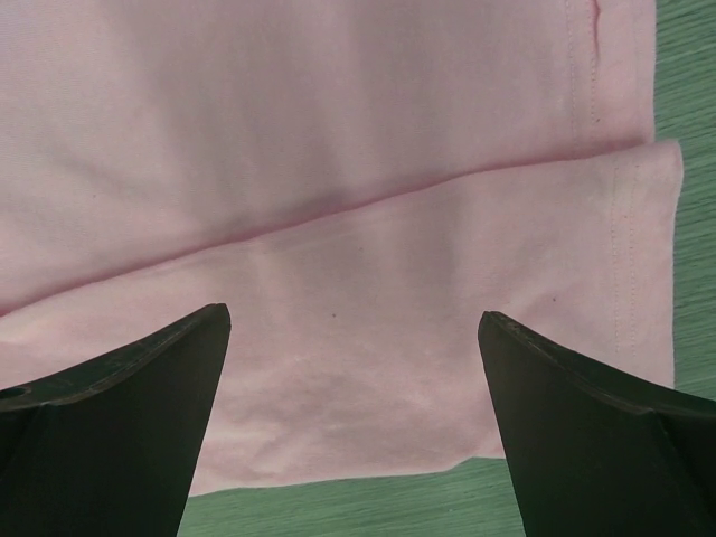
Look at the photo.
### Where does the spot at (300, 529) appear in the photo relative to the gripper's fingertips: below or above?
below

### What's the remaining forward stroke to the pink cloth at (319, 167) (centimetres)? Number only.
5.8

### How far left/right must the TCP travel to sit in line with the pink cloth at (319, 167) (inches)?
left by 0.5

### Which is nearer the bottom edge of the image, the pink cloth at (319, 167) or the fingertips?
the fingertips

